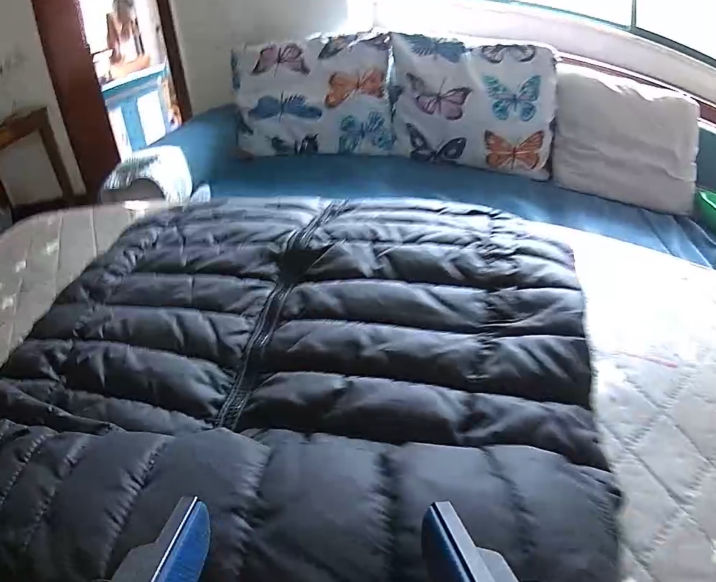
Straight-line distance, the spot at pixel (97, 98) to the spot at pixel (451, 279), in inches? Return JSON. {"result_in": 100.9}
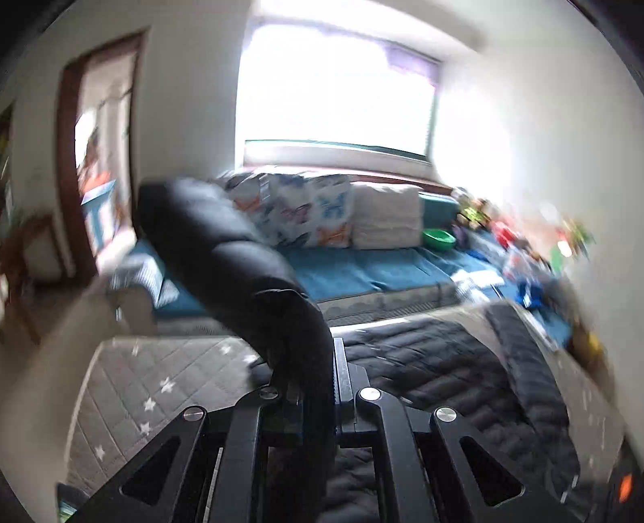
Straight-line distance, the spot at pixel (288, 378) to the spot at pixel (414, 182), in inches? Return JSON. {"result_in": 88.4}
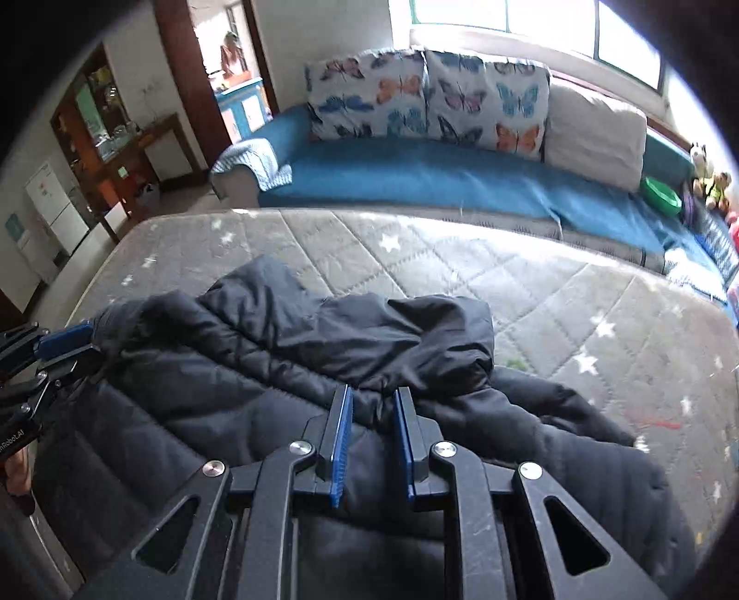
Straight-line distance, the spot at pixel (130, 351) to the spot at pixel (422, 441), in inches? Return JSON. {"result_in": 8.7}
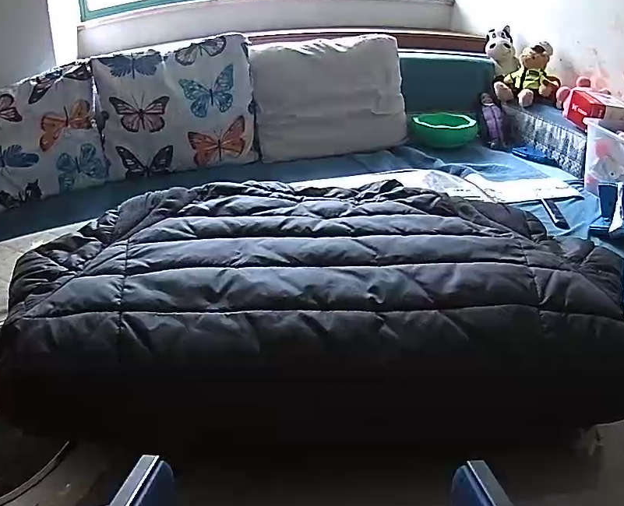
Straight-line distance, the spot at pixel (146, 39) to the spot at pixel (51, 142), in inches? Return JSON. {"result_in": 34.9}
